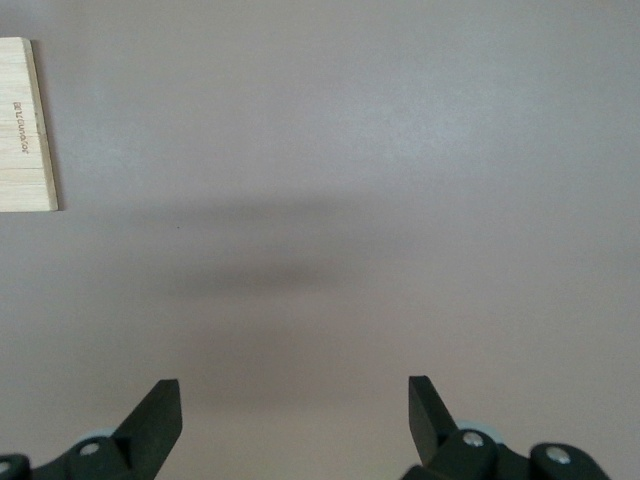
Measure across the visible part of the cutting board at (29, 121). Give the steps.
Real span ≈ 23.9 cm
Edge pixels: (29, 40), (29, 211)
Span in pixels = 211 - 40 = 171 px
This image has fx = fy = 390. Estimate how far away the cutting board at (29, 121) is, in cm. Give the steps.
Distance from the camera = focal length × real span / span in pixels = 390 × 23.9 / 171 = 54.5 cm
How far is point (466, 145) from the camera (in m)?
0.520
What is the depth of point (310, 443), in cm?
64.0
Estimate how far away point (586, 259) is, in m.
0.538
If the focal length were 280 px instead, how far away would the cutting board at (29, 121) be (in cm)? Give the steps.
Distance from the camera = focal length × real span / span in pixels = 280 × 23.9 / 171 = 39.1 cm
